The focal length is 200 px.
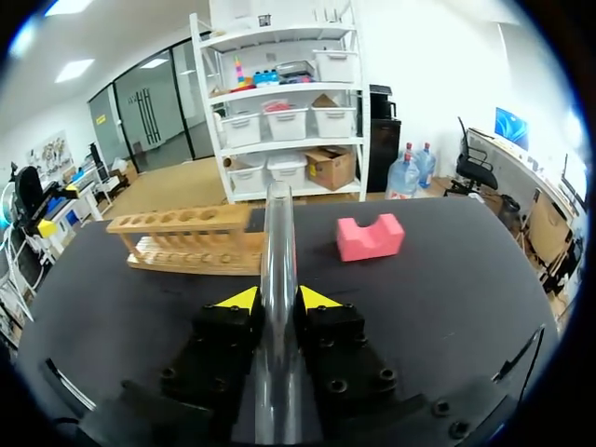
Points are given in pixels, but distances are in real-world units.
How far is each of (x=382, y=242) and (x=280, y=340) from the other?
188 millimetres

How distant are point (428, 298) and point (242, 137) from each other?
1.426 meters

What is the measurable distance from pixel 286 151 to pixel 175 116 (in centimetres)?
250.1

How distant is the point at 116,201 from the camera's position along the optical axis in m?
2.398

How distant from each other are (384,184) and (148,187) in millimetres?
3245

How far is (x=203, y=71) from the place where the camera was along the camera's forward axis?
1.003 meters

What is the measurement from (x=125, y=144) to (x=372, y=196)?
4507mm

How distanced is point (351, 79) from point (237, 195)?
1276mm

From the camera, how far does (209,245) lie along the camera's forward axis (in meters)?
0.266

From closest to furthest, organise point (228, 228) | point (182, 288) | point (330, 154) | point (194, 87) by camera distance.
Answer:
point (228, 228), point (182, 288), point (330, 154), point (194, 87)

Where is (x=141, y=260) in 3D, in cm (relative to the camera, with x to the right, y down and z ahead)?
(-23.5, 7.1, 25.3)

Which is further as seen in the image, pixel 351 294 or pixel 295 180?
pixel 295 180

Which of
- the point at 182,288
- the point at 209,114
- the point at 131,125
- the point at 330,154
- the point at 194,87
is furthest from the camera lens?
the point at 131,125

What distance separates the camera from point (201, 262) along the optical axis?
0.245m

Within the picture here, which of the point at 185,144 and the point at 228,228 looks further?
the point at 185,144

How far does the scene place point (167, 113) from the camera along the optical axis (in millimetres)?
2667

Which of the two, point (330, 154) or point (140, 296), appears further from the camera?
point (330, 154)

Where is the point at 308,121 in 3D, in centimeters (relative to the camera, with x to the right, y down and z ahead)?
(18.6, -75.7, 142.8)

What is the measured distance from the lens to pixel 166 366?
13.6cm

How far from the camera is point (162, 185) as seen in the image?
8.283ft

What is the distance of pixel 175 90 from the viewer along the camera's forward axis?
243.3cm

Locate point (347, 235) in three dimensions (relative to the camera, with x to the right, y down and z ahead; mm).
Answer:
(74, 22, 225)

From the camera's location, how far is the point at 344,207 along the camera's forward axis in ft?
1.105
